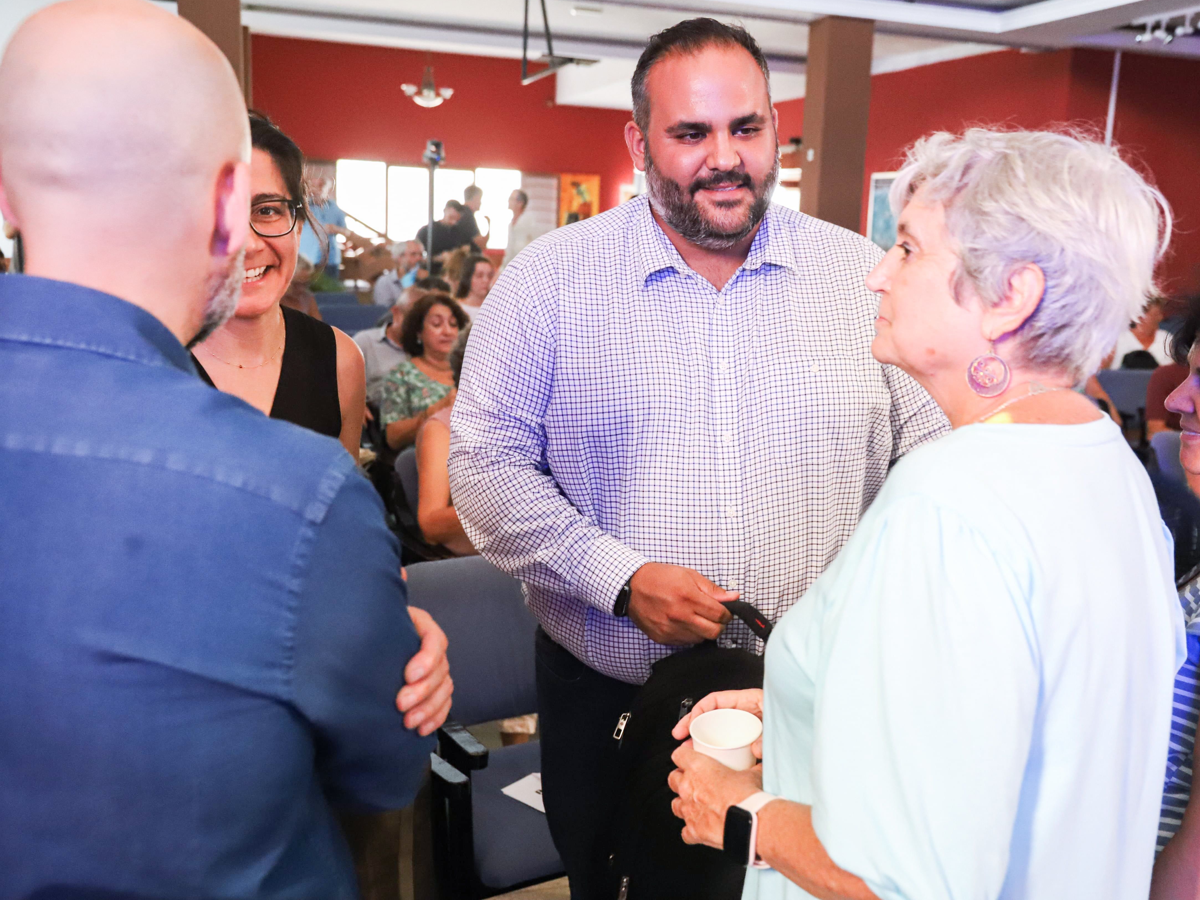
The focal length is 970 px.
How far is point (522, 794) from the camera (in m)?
2.223
